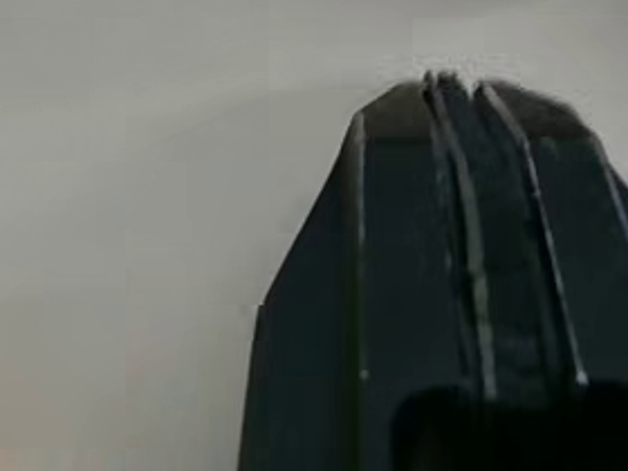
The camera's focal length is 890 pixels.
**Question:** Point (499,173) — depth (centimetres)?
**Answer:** 7 cm.

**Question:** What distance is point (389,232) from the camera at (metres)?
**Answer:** 0.06 m.

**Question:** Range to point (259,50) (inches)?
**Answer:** 5 in.

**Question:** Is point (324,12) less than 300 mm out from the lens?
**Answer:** Yes.

